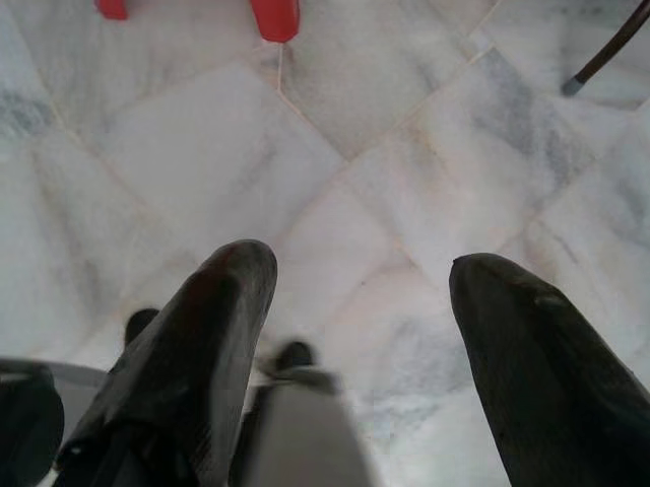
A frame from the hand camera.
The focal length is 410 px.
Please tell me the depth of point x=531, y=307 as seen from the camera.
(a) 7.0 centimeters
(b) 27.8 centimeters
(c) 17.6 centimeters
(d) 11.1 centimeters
(a) 7.0 centimeters
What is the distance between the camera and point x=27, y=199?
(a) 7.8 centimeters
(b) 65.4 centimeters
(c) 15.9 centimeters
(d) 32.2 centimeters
(b) 65.4 centimeters
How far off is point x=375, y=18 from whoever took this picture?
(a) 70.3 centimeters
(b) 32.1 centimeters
(a) 70.3 centimeters
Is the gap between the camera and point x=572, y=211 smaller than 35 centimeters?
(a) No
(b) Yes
(a) No
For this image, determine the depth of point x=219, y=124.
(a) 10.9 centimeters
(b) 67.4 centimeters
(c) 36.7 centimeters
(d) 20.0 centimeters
(b) 67.4 centimeters
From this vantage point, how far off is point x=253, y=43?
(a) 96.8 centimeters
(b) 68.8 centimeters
(b) 68.8 centimeters
